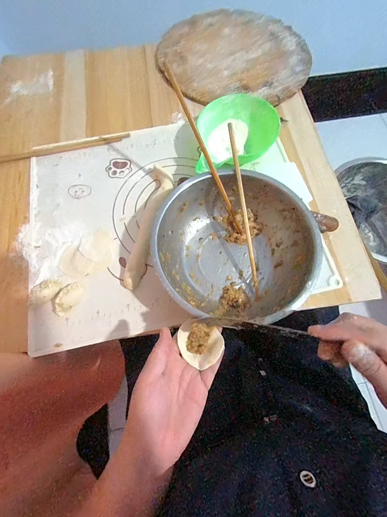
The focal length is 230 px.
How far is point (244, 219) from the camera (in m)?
0.343
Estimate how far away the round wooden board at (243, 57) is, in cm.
54.1
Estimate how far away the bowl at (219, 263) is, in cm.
35.0
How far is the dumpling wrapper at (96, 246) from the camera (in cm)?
38.6
